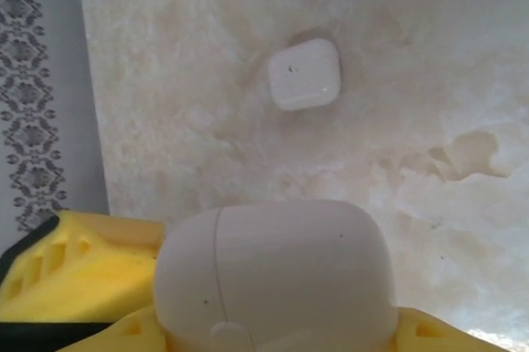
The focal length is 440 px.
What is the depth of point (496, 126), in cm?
23.1
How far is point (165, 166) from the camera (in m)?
0.489
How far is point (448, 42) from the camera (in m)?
0.244
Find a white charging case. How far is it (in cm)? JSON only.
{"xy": [272, 292], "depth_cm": 7.1}
